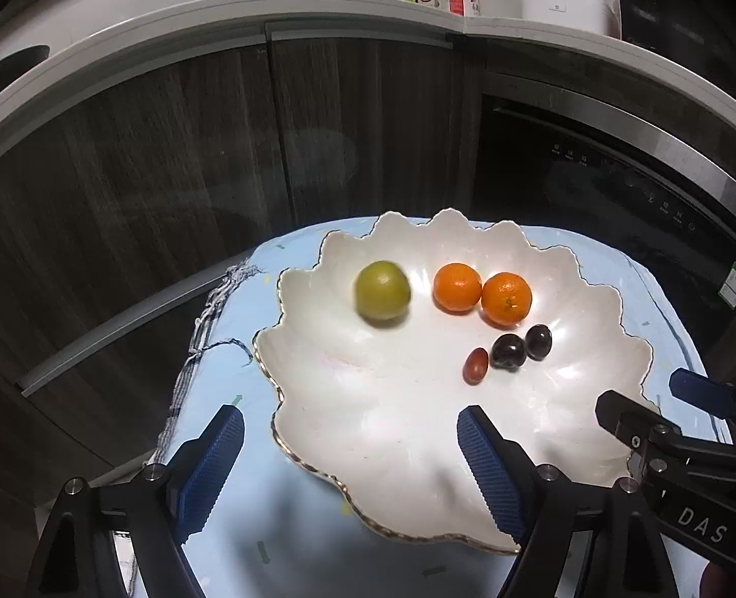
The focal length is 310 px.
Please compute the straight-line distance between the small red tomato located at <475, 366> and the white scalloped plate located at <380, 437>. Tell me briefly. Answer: I get 8.7 centimetres.
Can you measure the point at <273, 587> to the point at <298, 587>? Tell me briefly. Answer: Estimated: 1.5 centimetres.
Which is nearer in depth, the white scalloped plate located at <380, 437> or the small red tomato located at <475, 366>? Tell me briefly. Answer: The white scalloped plate is nearer.
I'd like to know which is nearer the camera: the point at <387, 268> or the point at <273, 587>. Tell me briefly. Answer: The point at <273, 587> is nearer.
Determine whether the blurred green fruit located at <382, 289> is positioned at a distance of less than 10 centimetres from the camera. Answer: no
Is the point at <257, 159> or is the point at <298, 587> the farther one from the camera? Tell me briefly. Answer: The point at <257, 159>, by depth.
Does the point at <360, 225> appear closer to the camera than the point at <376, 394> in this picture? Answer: no
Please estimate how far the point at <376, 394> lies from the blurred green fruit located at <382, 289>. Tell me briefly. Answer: Estimated: 7.9 centimetres.
